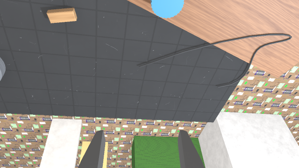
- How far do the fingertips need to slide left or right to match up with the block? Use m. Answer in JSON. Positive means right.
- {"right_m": -0.128}
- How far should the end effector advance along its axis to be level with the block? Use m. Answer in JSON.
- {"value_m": 0.261}
